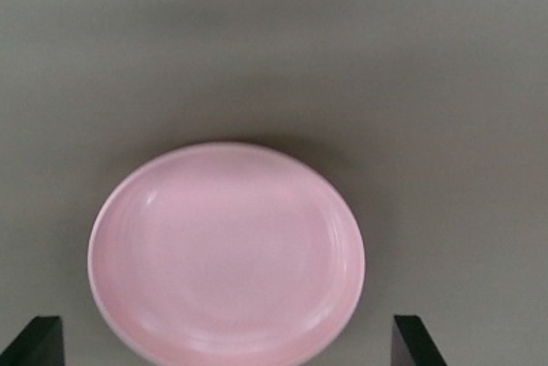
1. How far should I advance the hand so its fingertips are level with the pink plate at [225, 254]?
Options: 34.5 inches | 9.8 inches | 18.4 inches
9.8 inches
2. How far left or right of the fingertips is the pink plate?
0.7 inches left.
